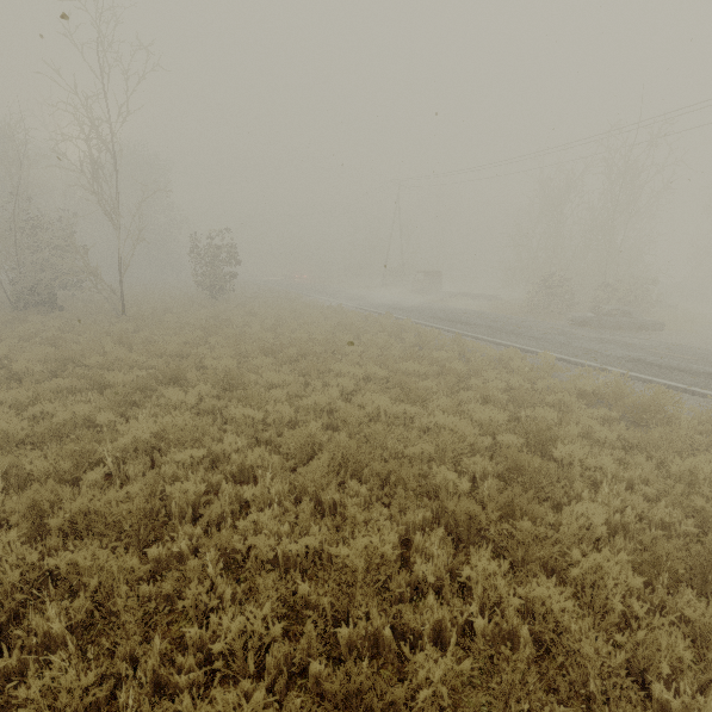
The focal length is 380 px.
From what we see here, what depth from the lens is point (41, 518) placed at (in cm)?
481

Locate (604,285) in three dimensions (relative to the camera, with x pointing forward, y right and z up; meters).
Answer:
(23.32, 15.04, 4.29)

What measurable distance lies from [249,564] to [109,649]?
1.27 metres

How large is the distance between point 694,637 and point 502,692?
221cm

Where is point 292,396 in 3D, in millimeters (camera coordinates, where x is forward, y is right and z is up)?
(8411, -1400, -890)

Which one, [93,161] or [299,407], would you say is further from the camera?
[93,161]

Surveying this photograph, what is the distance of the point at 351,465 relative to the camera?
5681 millimetres

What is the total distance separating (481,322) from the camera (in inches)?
768

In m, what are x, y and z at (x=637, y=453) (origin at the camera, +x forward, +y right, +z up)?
(6.72, 4.87, -1.69)

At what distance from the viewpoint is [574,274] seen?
2643 cm

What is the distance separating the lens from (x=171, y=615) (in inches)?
142

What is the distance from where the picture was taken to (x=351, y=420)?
6.81m

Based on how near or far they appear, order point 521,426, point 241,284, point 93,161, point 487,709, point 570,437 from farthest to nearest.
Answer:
point 241,284
point 93,161
point 521,426
point 570,437
point 487,709

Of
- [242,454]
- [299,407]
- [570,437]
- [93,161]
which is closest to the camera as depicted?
[242,454]

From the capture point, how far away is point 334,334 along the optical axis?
14844 millimetres

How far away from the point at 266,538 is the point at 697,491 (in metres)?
5.84

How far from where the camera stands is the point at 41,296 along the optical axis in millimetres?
18628

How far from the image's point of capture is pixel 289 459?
21.2 feet

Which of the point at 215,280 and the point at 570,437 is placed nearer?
the point at 570,437

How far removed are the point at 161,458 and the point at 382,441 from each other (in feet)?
12.0

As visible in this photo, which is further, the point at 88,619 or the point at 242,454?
the point at 242,454

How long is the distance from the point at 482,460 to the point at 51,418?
7603mm
